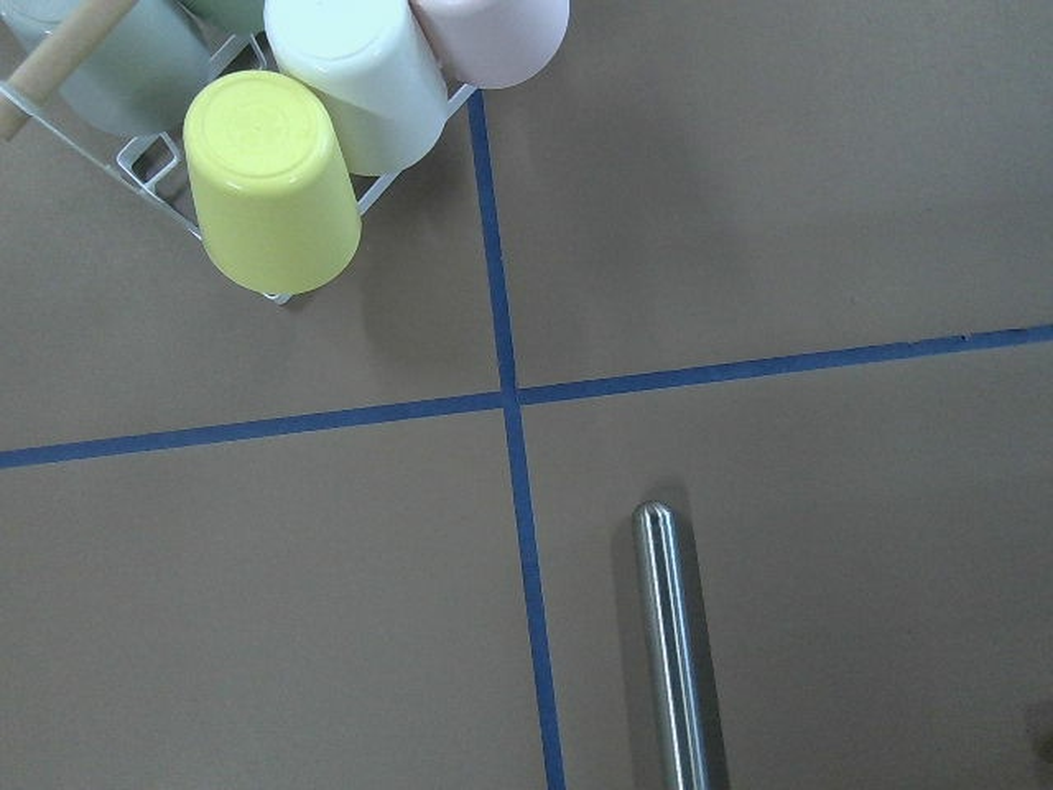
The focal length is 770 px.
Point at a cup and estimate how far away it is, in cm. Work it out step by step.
Position in the image: (280, 221)
Endpoints: (239, 72), (298, 291)
Span in the image = √((298 - 239)² + (291 - 72)²) = 227 px
Actual span ≈ 9.7 cm
Distance from the camera = focal length × actual span / span in the image = 770 × 9.7 / 227 = 32.9 cm
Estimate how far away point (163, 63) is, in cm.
35.7
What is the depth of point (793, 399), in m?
0.440
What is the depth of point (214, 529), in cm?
44.1
